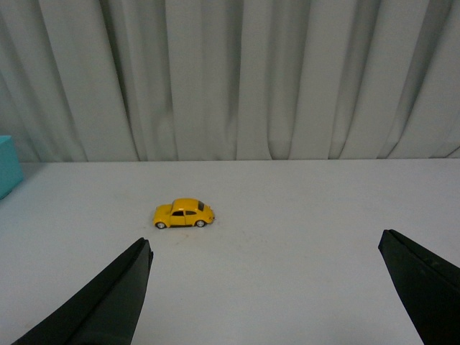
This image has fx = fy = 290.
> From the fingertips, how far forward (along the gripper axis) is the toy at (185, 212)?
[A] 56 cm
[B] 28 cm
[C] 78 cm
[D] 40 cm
[B] 28 cm
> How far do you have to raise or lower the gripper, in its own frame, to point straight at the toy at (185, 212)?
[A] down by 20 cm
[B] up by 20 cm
[A] down by 20 cm
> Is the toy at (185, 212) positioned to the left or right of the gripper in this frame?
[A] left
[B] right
[A] left
